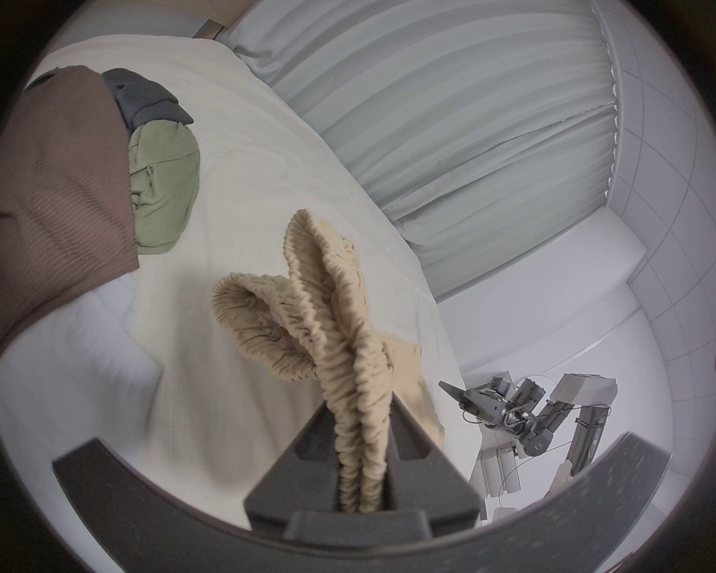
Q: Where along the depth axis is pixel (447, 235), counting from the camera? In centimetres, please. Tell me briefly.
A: Maybe 145.4 cm.
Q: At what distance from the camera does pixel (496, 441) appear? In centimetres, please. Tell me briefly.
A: Roughly 161.4 cm from the viewpoint.
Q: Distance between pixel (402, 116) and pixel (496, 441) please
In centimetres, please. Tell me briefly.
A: Straight line: 321.2 cm.
